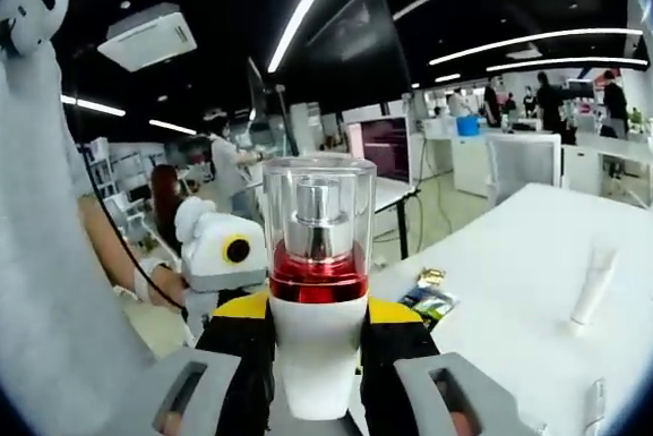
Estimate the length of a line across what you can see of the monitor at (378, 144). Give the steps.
True span ≈ 20.9 cm
Opposite edges: (377, 119), (381, 176)
Span in pixels = √((381 - 377)² + (176 - 119)²) = 57 px
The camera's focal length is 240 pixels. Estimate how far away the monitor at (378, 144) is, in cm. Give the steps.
Depth = focal length · true span / span in pixels = 240 · 20.9 / 57 = 88.0 cm
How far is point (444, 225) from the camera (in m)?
2.13
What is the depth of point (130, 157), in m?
4.06
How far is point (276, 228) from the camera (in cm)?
8.3
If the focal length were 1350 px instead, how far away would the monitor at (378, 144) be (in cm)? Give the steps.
Depth = focal length · true span / span in pixels = 1350 · 20.9 / 57 = 495.0 cm
